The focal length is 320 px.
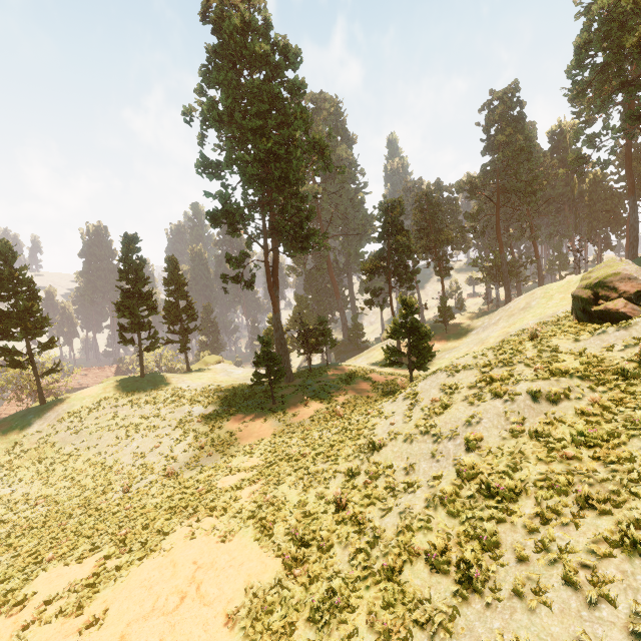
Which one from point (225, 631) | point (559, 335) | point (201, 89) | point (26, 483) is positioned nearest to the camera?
point (225, 631)

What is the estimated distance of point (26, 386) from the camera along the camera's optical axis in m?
65.6

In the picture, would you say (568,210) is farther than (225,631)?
Yes

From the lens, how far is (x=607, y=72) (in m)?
36.8

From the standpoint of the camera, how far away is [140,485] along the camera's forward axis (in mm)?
20500

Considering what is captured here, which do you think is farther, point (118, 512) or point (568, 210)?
point (568, 210)

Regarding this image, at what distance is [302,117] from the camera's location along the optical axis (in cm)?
3102

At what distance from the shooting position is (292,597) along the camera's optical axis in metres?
9.03

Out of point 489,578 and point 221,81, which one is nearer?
point 489,578

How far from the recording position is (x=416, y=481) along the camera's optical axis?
1110cm

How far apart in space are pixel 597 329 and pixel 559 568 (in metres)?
10.5

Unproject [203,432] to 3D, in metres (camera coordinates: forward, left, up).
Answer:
(25.70, 9.36, -8.96)

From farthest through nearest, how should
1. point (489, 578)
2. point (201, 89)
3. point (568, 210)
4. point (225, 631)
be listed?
point (568, 210) → point (201, 89) → point (225, 631) → point (489, 578)

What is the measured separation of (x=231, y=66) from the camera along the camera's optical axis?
32.0 meters

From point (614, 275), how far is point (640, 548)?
40.2 ft

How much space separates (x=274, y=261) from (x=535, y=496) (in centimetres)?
3328

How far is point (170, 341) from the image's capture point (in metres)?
44.1

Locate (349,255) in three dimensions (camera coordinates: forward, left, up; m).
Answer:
(76.31, -6.80, 15.38)

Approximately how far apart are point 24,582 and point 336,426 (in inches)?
569

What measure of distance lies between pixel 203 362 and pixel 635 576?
51.6 meters

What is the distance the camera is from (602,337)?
1239 centimetres

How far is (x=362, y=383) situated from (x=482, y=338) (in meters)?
18.9

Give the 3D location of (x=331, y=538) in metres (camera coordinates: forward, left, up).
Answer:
(10.73, -0.35, -7.30)
